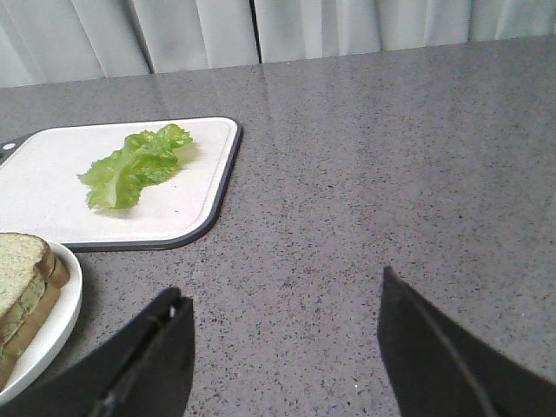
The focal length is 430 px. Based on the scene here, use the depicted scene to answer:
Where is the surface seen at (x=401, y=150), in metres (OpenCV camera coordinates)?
(0.140, -0.053, 0.475)

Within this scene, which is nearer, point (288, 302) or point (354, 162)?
point (288, 302)

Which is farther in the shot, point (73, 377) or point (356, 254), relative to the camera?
point (356, 254)

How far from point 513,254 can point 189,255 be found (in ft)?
0.888

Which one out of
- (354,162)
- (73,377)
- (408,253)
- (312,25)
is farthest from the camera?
(312,25)

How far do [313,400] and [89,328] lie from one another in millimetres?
183

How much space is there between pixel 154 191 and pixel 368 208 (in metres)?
0.227

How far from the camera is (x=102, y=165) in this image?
0.505 metres

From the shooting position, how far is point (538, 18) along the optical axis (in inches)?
25.63

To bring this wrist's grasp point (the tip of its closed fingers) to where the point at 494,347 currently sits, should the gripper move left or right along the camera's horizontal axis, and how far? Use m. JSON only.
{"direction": "right", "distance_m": 0.142}

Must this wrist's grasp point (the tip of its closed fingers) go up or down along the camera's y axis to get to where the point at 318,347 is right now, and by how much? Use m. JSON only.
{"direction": "down", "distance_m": 0.073}

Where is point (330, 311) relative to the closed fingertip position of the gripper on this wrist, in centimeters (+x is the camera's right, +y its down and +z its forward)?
(3.9, 5.3, 20.6)

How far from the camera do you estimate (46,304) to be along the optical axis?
34.6 cm

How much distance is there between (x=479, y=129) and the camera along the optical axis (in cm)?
48.5

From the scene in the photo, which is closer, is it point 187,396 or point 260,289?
point 187,396

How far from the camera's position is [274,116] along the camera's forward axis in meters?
0.575

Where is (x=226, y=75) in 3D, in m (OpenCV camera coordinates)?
(-0.080, -0.202, 0.703)

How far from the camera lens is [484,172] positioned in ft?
1.399

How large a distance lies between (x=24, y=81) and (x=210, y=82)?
1.188 feet

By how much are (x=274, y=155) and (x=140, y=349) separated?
426 mm

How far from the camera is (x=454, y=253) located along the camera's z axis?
35.1cm

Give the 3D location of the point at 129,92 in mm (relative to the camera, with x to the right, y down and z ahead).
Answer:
(-238, -172, 698)

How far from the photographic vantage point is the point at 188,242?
399mm

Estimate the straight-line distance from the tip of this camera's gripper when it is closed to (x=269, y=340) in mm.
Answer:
206

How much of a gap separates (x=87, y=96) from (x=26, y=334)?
0.478 m

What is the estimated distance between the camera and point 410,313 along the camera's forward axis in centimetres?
9.3

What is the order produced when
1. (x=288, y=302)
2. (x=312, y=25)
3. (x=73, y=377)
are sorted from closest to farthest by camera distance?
1. (x=73, y=377)
2. (x=288, y=302)
3. (x=312, y=25)
